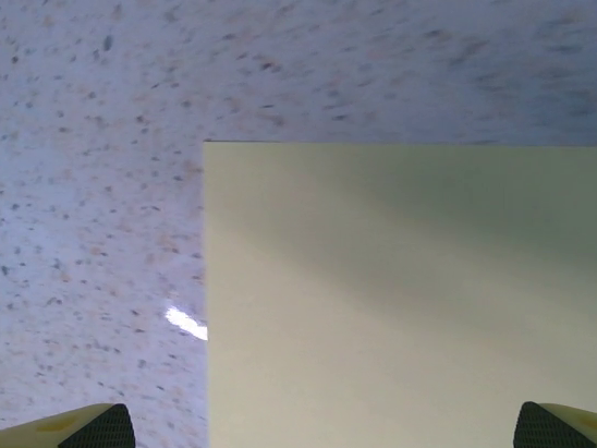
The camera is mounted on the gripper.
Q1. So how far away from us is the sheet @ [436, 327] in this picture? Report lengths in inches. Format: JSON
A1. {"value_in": 6.0}

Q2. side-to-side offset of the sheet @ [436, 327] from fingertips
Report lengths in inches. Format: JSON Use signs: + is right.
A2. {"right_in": 1.6}

